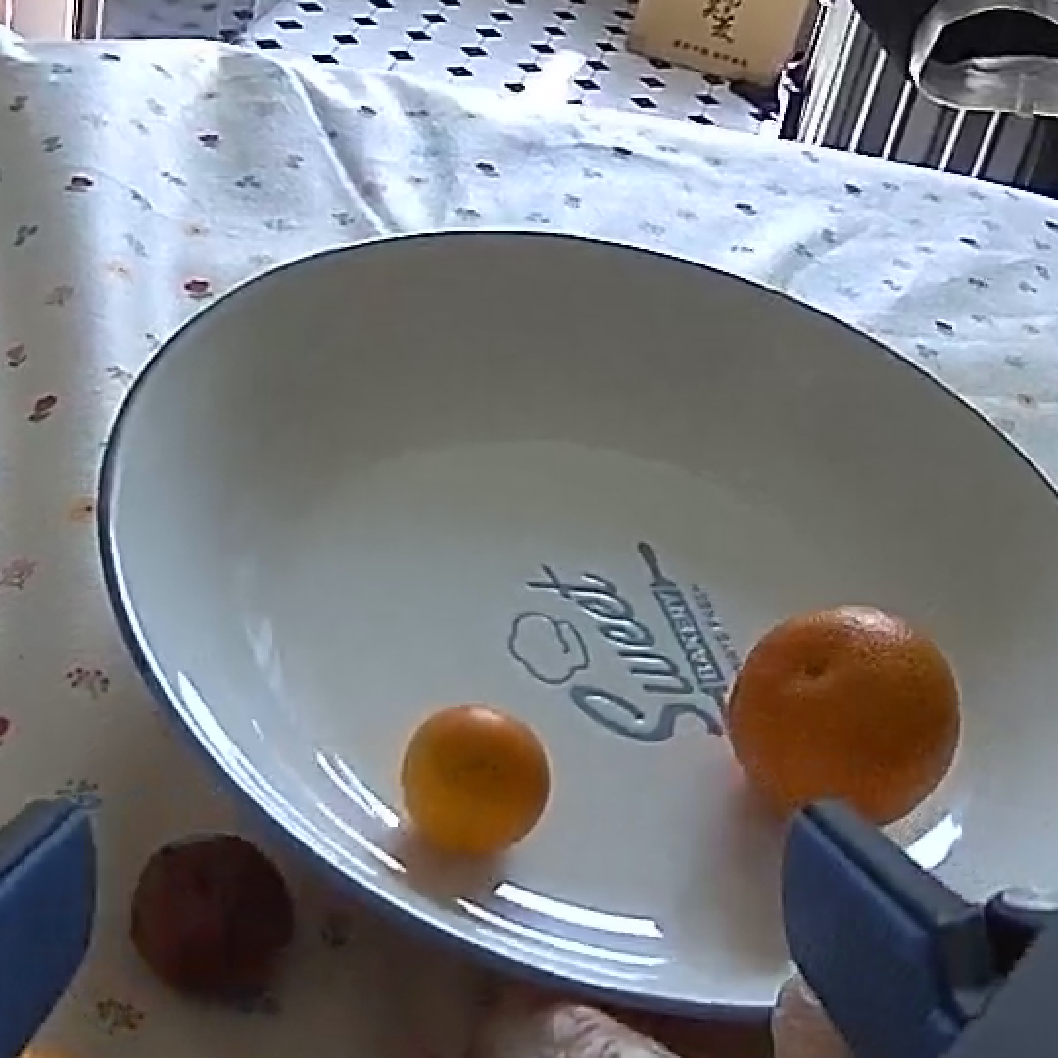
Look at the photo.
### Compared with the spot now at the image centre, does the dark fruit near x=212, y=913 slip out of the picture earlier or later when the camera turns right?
earlier

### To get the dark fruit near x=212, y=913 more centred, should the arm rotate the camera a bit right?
no

